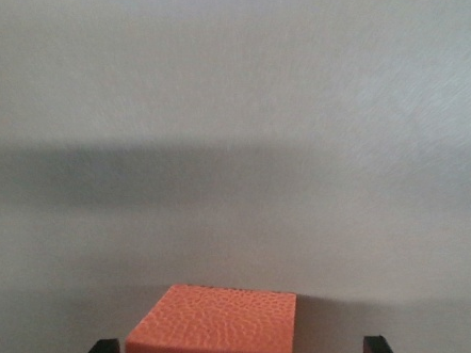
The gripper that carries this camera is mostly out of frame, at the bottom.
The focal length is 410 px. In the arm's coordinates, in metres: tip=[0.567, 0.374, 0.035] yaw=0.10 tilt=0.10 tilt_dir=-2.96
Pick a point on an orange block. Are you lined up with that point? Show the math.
Orange block: pixel (210, 351)
Spot straight below the gripper: (244, 342)
Offset right in the image ≈ -0.007 m
Offset up in the image ≈ 0.012 m (measured parallel to the ground, though from here the point appears below the landing spot)
Image right, in the arm's axes = (cos(yaw), sin(yaw)) = (cos(0.10), sin(0.10)) = (0.995, 0.100)
Image up, in the arm's axes = (-sin(yaw), cos(yaw)) = (-0.100, 0.995)
Move = offset right × image right + offset up × image up = -0.007 × (0.995, 0.100) + 0.012 × (-0.100, 0.995) = (-0.008, 0.011) m
New position = tip + move = (0.567, 0.374) + (-0.008, 0.011) = (0.559, 0.385) m
Distance to move = √((-0.008)² + 0.011²) = 0.014 m
Lined up (within 0.02 m)? 0.014 < 0.02, so yes
